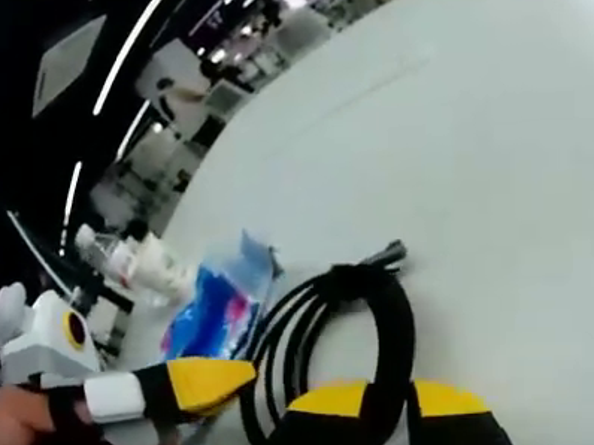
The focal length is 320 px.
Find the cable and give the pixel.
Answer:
(338, 336)

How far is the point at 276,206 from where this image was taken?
1.111 ft

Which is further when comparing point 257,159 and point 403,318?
point 257,159

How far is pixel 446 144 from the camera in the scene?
19.9cm

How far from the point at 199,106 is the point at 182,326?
3.065 m

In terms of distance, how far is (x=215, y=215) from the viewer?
50.2 centimetres

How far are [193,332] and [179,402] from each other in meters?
0.122

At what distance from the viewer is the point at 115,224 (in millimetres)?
4697

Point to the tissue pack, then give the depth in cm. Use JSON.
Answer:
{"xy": [217, 299], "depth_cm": 25.1}

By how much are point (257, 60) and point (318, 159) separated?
345.8cm

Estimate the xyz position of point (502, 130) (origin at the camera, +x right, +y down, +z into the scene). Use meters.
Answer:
(0.128, -0.062, 0.166)

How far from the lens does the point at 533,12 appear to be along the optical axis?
0.216 metres

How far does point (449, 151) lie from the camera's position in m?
0.192

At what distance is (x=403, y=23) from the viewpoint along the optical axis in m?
0.472

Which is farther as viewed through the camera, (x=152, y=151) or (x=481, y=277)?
(x=152, y=151)

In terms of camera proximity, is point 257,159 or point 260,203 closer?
point 260,203

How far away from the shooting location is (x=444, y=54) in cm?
28.7

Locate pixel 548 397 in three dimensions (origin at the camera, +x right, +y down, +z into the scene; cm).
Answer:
(8.7, 6.6, 7.5)

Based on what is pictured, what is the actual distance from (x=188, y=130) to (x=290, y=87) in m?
2.693
